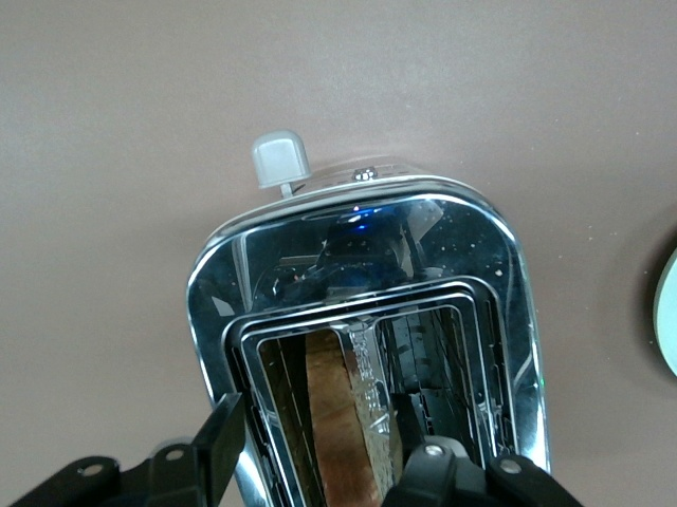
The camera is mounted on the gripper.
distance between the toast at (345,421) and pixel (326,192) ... 9 cm
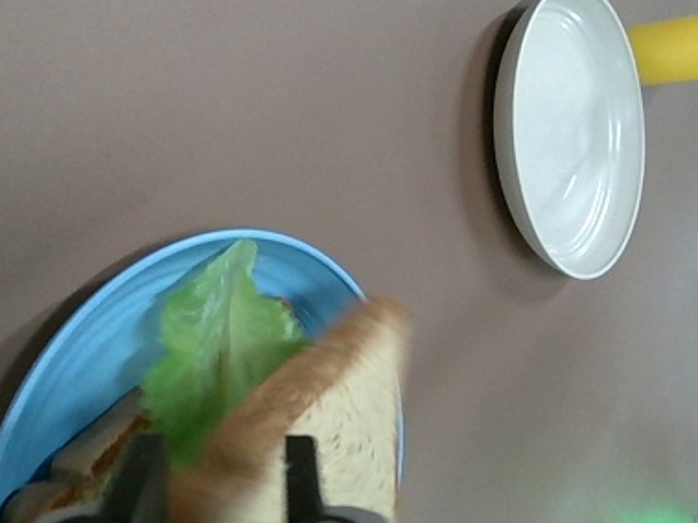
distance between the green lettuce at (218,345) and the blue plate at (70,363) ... 5 cm
